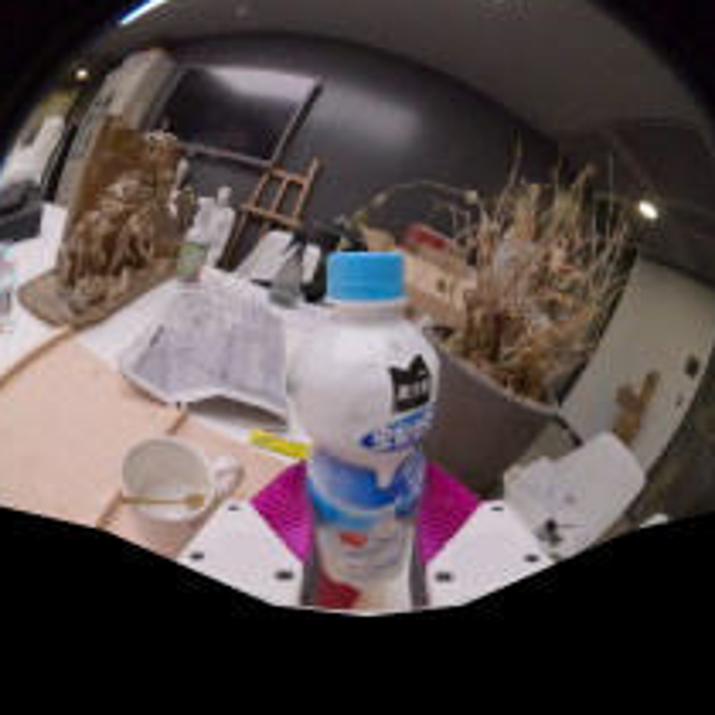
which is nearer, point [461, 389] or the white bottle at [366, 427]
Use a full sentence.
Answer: In this photo, of point [461, 389] and the white bottle at [366, 427], the one closer to the camera is the white bottle at [366, 427].
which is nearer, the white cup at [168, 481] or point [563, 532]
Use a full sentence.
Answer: In this photo, of the white cup at [168, 481] and point [563, 532], the one closer to the camera is the white cup at [168, 481].
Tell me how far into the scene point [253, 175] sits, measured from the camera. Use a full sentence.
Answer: The camera is separated from point [253, 175] by 1940 millimetres.
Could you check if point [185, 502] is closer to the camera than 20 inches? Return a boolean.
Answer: true
